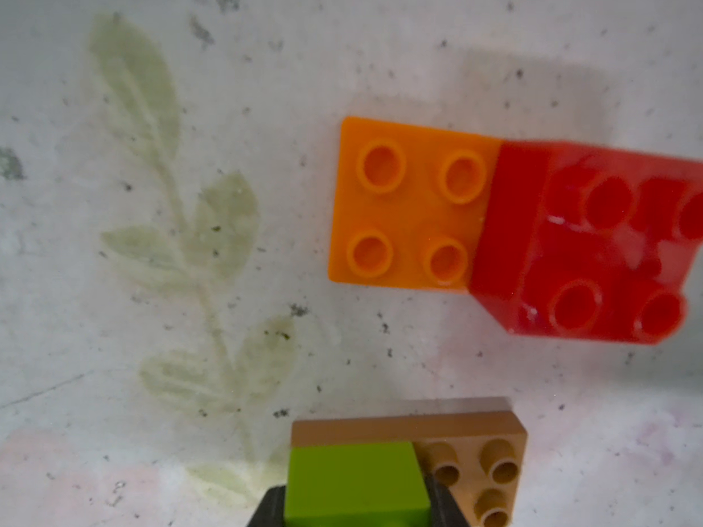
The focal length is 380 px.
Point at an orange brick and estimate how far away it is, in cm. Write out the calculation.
Position in the image: (414, 179)
Edges: (336, 198), (483, 219)
Apparent size = √((483 - 336)² + (219 - 198)²) = 148 px
Physical size ≈ 3.0 cm
Depth = focal length × physical size / apparent size = 380 × 3.0 / 148 = 7.7 cm
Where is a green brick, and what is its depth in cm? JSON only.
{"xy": [357, 513], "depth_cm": 8.1}
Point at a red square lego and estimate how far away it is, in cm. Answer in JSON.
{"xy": [599, 222], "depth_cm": 5.9}
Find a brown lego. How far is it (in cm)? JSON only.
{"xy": [471, 447], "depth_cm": 10.0}
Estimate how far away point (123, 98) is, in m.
0.075
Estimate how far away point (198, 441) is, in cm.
10.4
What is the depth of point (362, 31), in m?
0.074
